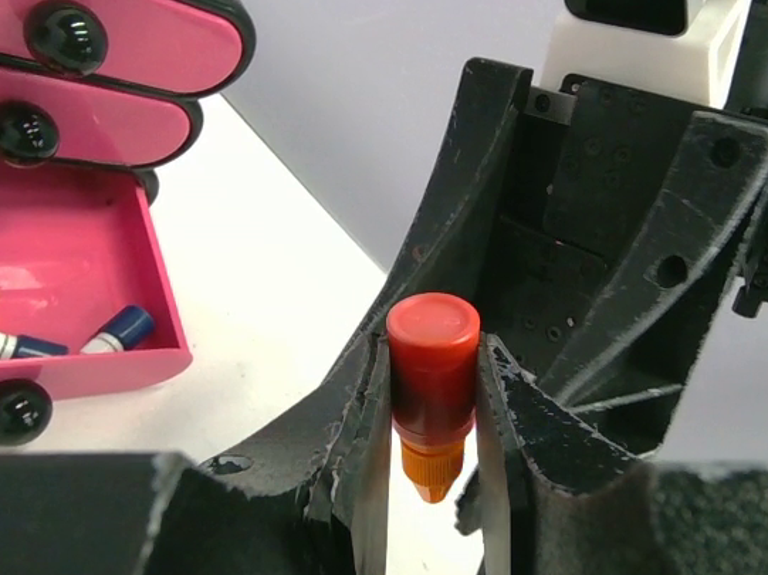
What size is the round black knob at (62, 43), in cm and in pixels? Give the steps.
Real size ≈ 2.9 cm
Endpoints: (50, 69), (81, 5)
Apparent size = √((81 − 50)² + (69 − 5)²) = 71 px
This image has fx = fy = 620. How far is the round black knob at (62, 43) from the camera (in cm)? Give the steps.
Depth = focal length × real size ÷ apparent size = 620 × 2.9 ÷ 71 = 25.3 cm
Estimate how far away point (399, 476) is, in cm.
44.5
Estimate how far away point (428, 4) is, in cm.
57.1
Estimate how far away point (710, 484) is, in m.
0.032
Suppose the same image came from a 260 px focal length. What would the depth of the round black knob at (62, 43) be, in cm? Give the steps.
Depth = focal length × real size ÷ apparent size = 260 × 2.9 ÷ 71 = 10.6 cm
